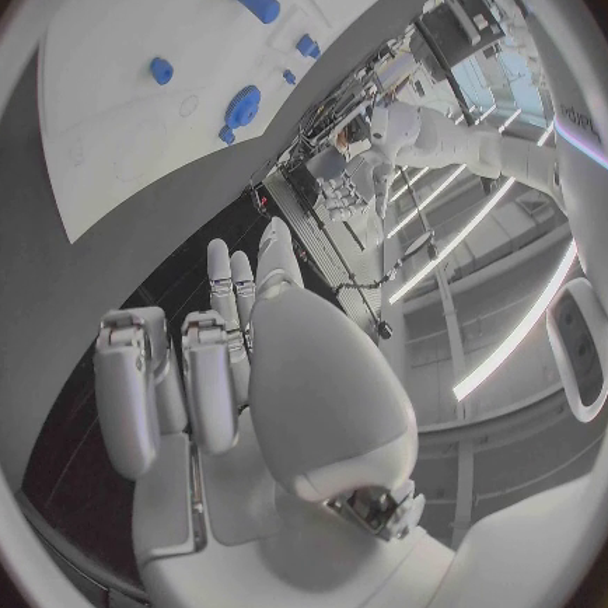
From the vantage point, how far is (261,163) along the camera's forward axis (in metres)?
0.62

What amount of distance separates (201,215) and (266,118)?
29.9 centimetres

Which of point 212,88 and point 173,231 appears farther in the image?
point 173,231

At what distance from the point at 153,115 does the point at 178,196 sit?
0.698ft

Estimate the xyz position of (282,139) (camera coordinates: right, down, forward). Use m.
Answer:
(-0.074, -0.474, 0.576)

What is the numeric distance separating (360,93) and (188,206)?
83.8 cm

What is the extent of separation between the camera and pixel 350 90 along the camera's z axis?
1.872ft

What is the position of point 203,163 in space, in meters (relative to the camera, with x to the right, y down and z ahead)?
(-0.186, -0.209, 0.282)

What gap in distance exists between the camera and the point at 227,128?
219 mm

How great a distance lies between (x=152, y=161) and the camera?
0.15 m

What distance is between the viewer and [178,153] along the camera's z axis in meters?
0.18

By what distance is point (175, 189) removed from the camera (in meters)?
0.26

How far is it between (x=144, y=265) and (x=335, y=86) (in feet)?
2.45

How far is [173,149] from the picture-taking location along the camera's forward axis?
6.55 inches

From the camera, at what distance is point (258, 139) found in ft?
1.33

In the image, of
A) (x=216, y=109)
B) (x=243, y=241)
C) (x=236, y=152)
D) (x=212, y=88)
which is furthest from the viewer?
(x=243, y=241)

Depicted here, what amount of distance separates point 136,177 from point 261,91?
8.33 inches

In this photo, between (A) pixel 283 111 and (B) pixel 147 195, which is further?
(A) pixel 283 111

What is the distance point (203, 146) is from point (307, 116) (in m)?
0.54

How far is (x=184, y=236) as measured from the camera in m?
0.48

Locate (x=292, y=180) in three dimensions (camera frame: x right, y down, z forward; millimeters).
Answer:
(-64, -562, 979)

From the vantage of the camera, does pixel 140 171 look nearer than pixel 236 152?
Yes

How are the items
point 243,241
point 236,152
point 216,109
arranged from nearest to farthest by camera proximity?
1. point 216,109
2. point 236,152
3. point 243,241
